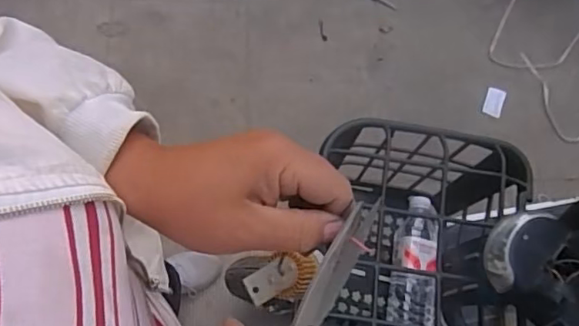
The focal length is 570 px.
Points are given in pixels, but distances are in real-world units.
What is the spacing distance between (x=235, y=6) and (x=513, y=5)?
2.900 feet

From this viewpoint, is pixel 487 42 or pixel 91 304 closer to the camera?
pixel 91 304

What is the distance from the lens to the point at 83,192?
24.8cm

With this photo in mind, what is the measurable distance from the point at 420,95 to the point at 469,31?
0.883ft

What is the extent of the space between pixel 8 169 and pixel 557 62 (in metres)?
1.874

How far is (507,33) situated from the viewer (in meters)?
1.805

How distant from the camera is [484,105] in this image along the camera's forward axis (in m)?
1.675

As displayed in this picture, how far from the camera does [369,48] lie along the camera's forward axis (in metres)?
1.745

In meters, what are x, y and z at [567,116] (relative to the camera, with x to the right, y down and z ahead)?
(0.830, -0.137, 1.737)

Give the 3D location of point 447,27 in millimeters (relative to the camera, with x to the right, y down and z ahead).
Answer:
(484, -414, 1772)

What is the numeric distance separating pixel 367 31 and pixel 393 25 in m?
0.084

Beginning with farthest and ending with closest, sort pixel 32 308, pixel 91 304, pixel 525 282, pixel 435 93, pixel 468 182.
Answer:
pixel 435 93 > pixel 468 182 > pixel 525 282 > pixel 91 304 > pixel 32 308

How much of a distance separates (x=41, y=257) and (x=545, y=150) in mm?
1705

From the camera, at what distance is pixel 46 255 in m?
0.219

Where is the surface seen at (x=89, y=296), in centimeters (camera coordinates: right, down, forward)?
(-8.3, 5.5, 23.1)

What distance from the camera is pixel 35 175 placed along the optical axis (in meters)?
0.230

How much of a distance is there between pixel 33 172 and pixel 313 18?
160.6 cm

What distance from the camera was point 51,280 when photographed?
0.217 m

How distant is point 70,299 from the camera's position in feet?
0.728

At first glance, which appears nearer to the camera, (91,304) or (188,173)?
(91,304)

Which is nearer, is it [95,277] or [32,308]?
[32,308]

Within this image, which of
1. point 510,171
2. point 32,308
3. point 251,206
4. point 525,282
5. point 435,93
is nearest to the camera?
point 32,308

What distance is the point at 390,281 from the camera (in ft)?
2.811
